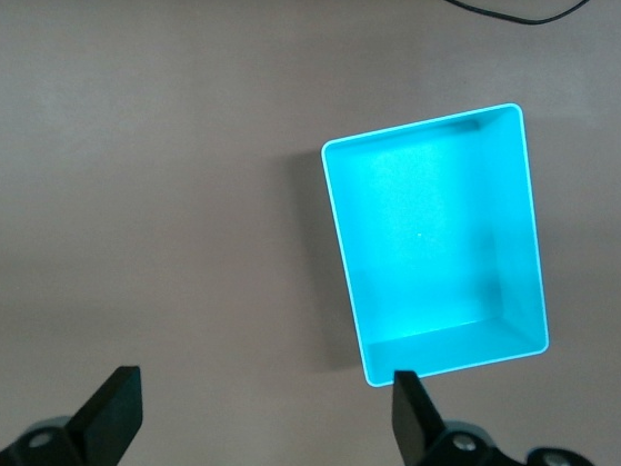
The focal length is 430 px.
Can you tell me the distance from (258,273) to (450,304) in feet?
0.947

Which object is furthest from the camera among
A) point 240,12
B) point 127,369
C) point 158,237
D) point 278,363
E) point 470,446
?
point 278,363

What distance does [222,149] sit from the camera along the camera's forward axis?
1.956ft

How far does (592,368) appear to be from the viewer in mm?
676

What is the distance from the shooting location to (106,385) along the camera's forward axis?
133 mm

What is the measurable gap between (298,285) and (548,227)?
1.229ft

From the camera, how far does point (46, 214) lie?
1.981 feet

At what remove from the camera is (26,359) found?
0.643 m

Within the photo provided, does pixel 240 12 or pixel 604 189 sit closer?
pixel 240 12

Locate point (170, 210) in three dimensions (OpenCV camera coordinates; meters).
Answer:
(-0.201, -0.032, 0.609)

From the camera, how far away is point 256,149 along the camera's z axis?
0.598 meters

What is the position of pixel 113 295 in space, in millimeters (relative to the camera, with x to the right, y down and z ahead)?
(-292, 92, 630)

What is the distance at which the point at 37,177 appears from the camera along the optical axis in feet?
1.949

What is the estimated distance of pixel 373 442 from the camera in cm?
68.8

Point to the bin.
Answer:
(423, 130)

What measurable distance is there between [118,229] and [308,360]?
1.121ft

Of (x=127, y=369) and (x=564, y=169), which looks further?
(x=564, y=169)

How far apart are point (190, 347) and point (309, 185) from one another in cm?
30.3
